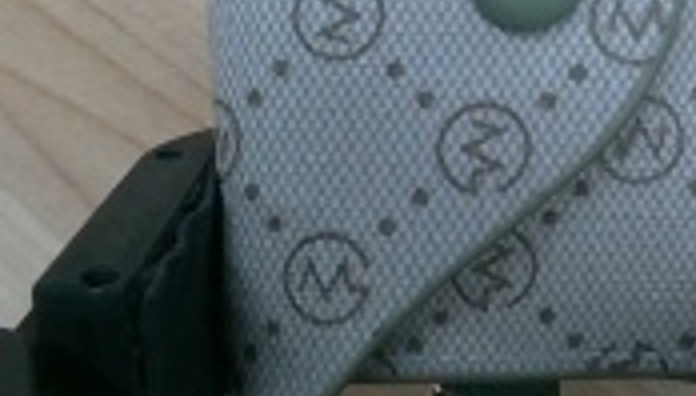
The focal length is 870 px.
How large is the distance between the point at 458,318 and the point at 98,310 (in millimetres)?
33

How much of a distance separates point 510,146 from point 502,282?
0.013 metres

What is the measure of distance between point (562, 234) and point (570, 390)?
0.060 metres

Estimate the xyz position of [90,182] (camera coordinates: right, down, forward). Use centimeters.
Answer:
(-3.8, -0.3, 13.5)

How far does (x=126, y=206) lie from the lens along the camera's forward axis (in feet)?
0.272

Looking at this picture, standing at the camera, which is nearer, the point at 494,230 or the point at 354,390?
the point at 494,230

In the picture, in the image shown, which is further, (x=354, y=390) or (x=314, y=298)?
(x=354, y=390)

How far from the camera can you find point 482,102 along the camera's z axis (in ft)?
0.255

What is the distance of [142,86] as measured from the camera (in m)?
0.132

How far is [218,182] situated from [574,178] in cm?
3.5

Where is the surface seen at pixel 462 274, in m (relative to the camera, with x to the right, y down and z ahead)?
(0.011, 0.007, 0.081)

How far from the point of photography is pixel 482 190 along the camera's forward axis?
0.079m

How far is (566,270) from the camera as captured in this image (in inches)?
3.19

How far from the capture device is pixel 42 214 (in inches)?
5.34

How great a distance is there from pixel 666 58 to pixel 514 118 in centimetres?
1.5

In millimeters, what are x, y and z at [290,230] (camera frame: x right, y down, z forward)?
(-5, 3, 83)

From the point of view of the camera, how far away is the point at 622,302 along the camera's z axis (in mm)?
81

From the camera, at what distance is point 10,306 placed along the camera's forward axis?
138 millimetres

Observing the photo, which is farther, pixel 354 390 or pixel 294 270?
pixel 354 390

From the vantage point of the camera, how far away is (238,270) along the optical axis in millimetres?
86
